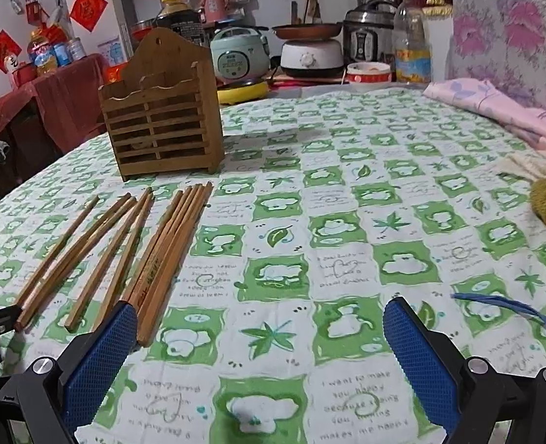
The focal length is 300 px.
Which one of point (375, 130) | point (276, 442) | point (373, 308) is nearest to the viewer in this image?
point (276, 442)

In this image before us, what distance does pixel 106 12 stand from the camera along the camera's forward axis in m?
1.774

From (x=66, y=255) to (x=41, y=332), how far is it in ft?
0.294

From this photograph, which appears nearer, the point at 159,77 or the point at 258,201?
the point at 258,201

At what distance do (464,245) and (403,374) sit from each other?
0.124 meters

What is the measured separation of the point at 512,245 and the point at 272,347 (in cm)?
20.2

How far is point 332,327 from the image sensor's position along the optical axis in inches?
6.31

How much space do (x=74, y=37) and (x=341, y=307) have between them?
322.5cm

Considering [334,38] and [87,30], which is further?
[87,30]

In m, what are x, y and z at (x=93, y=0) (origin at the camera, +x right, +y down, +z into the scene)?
(-1.496, -1.871, 1.677)

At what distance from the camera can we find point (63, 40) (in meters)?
2.014

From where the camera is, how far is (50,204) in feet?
1.156

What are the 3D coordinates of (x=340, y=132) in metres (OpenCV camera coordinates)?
(0.102, -0.134, 0.434)

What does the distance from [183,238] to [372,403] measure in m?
0.189

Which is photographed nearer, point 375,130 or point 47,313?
point 47,313

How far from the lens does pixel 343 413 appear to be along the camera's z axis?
116mm

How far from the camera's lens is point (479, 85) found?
0.472 meters

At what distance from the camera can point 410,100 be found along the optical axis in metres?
0.586

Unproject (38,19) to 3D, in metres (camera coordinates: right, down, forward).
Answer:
(-2.294, -2.000, 1.769)

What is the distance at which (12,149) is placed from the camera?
160.9 centimetres

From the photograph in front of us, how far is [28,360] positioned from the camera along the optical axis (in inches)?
5.51

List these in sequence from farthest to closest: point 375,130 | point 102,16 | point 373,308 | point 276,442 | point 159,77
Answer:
point 102,16 → point 375,130 → point 159,77 → point 373,308 → point 276,442

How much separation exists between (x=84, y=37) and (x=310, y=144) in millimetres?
2726
